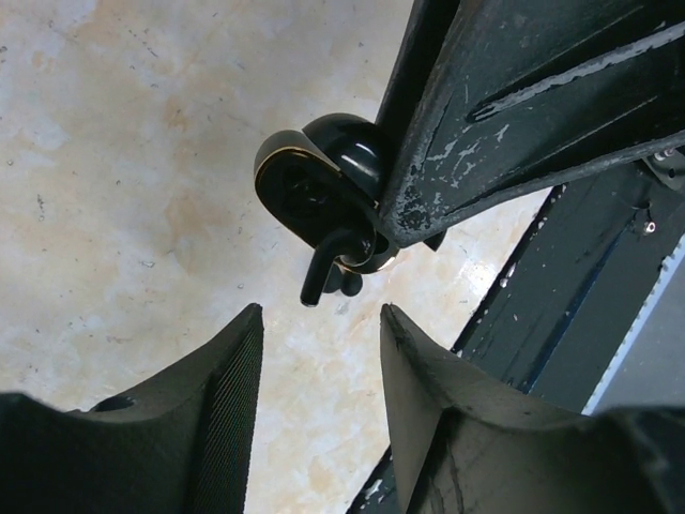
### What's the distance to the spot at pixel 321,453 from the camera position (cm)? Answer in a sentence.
The camera is separated from the spot at pixel 321,453 by 26.7 centimetres.

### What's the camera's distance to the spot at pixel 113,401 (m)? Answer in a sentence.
Along the camera's viewing axis, the spot at pixel 113,401 is 0.073 metres out.

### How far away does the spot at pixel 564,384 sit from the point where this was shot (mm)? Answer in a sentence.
From where the picture was taken, the spot at pixel 564,384 is about 327 millimetres away.

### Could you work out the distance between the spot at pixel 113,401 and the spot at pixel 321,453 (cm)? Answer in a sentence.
In the real scene, the spot at pixel 113,401 and the spot at pixel 321,453 are separated by 21.6 centimetres, point to point.

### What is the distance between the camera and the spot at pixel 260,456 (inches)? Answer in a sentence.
The camera is separated from the spot at pixel 260,456 by 10.0 inches.

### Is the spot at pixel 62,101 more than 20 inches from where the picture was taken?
no

